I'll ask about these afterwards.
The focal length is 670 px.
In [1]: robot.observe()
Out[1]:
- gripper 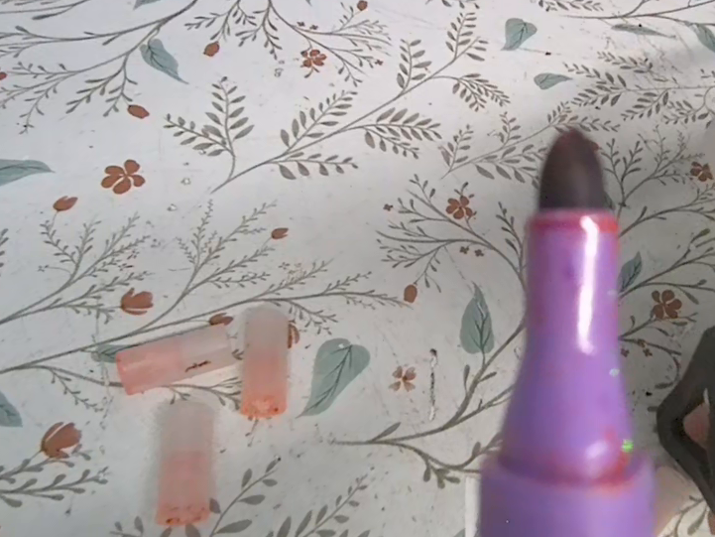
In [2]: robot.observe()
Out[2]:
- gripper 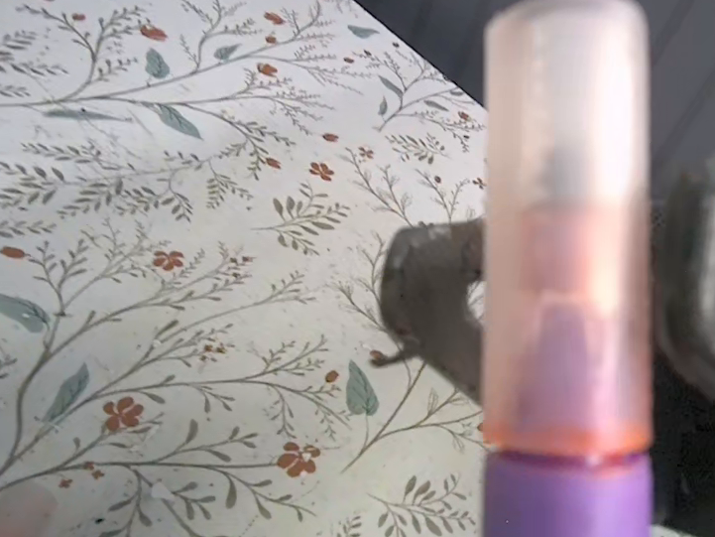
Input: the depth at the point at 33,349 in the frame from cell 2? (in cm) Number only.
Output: 34.3
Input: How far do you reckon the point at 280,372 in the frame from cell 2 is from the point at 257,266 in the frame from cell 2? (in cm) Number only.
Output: 6.9
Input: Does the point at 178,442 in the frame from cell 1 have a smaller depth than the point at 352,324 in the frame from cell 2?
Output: Yes.
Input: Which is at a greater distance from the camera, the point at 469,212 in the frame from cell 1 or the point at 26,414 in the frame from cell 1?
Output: point at 469,212 in the frame from cell 1
